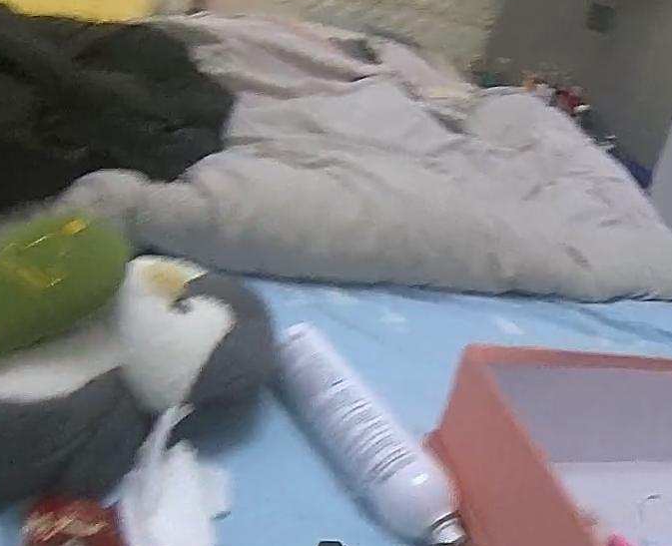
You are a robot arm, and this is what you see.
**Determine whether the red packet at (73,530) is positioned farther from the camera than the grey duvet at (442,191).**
Nope.

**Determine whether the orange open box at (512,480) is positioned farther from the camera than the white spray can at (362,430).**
Nope.

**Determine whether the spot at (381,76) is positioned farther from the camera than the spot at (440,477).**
Yep.

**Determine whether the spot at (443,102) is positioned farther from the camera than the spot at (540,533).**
Yep.

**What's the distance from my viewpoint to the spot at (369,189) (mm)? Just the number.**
824

